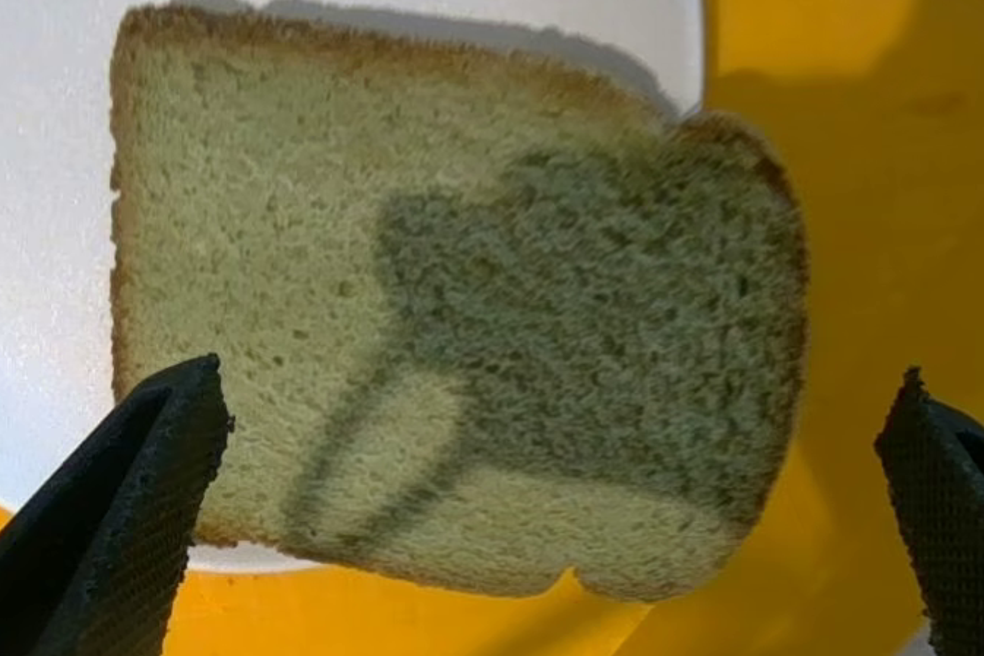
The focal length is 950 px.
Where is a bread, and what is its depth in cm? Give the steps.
Location: (477, 259)
Edge pixels: (116, 265), (800, 367)
Size in the image = √((800 − 116)² + (367 − 265)²) = 692 px
Actual size ≈ 12.4 cm
Distance = focal length × actual size / size in the image = 950 × 12.4 / 692 = 17.0 cm
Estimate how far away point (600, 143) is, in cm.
15.5
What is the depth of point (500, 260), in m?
0.164
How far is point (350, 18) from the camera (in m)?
0.171
